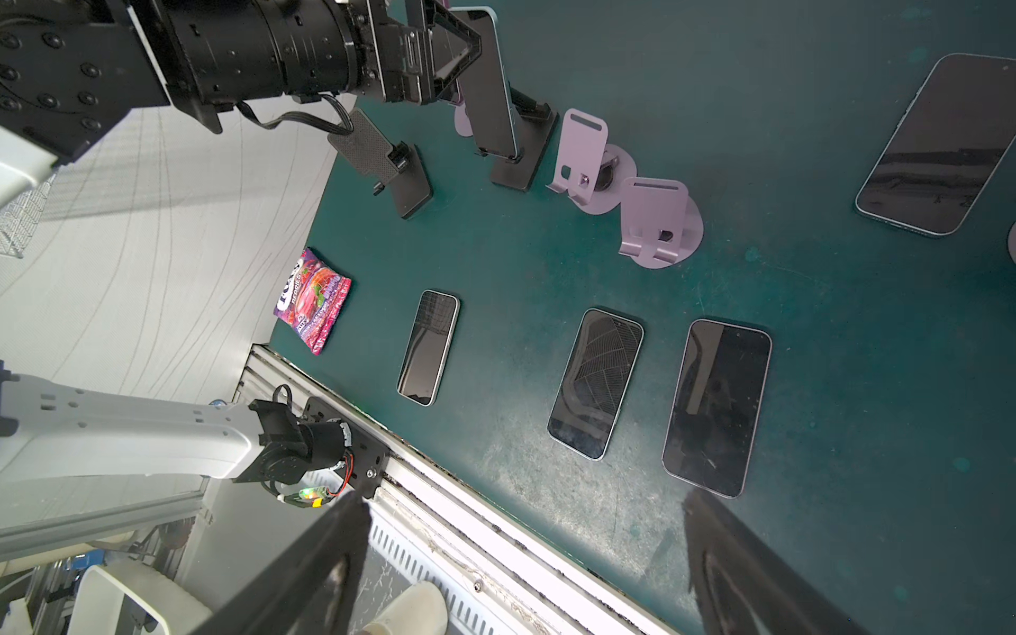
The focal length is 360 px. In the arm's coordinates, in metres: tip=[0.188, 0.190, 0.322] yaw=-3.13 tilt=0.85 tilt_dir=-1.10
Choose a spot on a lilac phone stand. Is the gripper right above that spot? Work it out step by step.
Lilac phone stand: at (661, 219)
Where the gripper would land: (662, 439)
Error right in the image ≈ 0.028 m
Error up in the image ≈ 0.187 m
Image right, in the arm's axes = (cos(yaw), sin(yaw)) = (cos(-3.13), sin(-3.13)) = (-1.000, -0.012)
Image up, in the arm's axes = (-sin(yaw), cos(yaw)) = (0.012, -1.000)
Move = error right × image right + error up × image up = 0.028 × (-1.000, -0.012) + 0.187 × (0.012, -1.000) = (-0.026, -0.187) m
Goal = tip + move = (0.188, 0.190) + (-0.026, -0.187) = (0.162, 0.003) m
Distance to move = √((-0.026)² + (-0.187)²) = 0.189 m
Lined up (within 0.02 m)? 0.189 ≥ 0.02, so no
